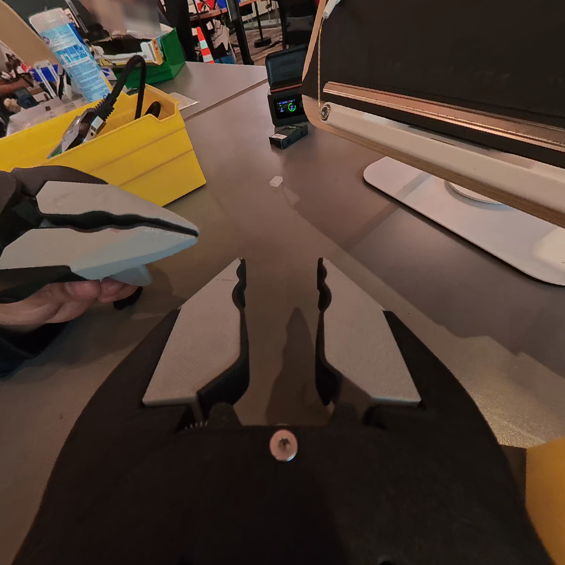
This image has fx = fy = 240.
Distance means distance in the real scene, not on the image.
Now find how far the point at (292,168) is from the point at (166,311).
Approx. 252 millimeters

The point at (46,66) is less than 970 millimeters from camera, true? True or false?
False

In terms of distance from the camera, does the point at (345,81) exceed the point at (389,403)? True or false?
True

